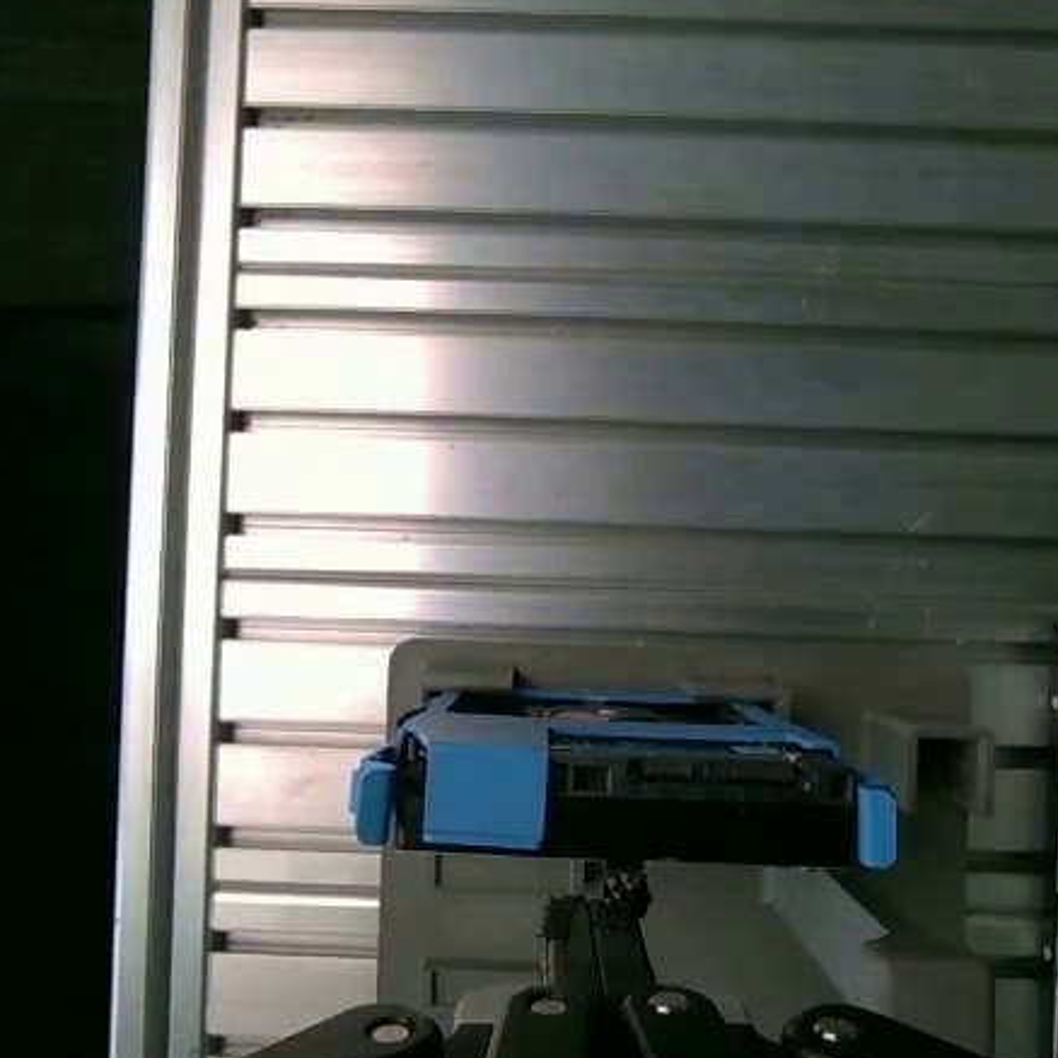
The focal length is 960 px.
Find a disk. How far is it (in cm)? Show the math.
Location: (617, 781)
Edges: (352, 768), (891, 789)
Span in the image = √((891 − 352)² + (789 − 768)²) = 539 px
Real span ≈ 11.3 cm
Depth = focal length × real span ÷ span in the image = 960 × 11.3 ÷ 539 = 20.1 cm
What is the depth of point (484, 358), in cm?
36.6
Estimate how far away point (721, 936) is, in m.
0.351
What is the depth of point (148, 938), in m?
0.360
